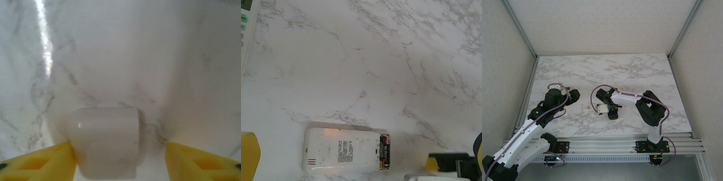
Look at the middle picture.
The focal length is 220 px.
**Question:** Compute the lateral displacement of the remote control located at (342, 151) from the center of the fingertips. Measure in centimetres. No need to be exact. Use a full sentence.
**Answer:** Lining my fingers up with the remote control located at (342, 151) takes a sideways move of 3 cm to the left.

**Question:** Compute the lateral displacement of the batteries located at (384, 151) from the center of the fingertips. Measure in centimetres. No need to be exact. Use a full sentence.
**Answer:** Lining my fingers up with the batteries located at (384, 151) takes a sideways move of 2 cm to the right.

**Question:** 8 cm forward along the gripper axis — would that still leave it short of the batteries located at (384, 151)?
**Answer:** yes

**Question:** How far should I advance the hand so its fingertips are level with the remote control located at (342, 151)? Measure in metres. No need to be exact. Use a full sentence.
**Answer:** The along-axis distance from the fingertips to the remote control located at (342, 151) works out to 0.12 m.

